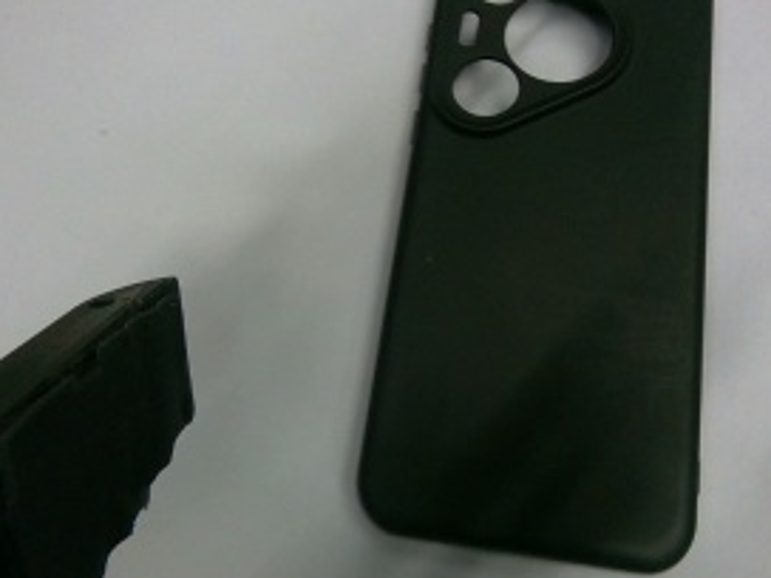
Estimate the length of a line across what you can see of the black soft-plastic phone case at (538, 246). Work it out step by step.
Real span ~ 7.4 cm
Edges: (400, 227), (701, 270)
Span in the image = sqrt((701 - 400)**2 + (270 - 227)**2) = 304 px
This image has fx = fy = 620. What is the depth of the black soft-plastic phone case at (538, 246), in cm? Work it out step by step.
Distance from the camera = focal length * real span / span in the image = 620 * 7.4 / 304 = 15.1 cm
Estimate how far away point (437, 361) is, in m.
0.147
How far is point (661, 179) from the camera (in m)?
0.155
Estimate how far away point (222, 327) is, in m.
0.162
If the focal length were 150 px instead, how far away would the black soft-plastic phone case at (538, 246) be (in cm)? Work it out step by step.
Distance from the camera = focal length * real span / span in the image = 150 * 7.4 / 304 = 3.7 cm
